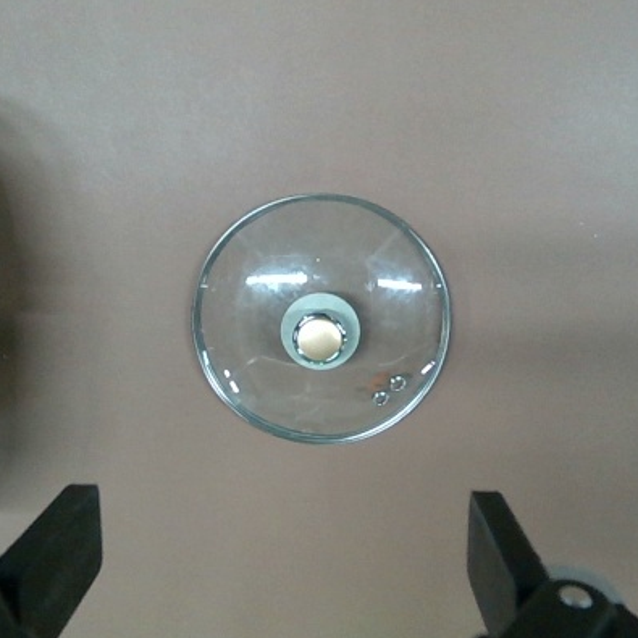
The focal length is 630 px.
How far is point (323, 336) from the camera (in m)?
0.528
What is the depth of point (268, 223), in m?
0.577
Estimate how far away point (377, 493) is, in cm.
62.3
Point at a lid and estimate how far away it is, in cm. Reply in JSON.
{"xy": [322, 301], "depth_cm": 55.1}
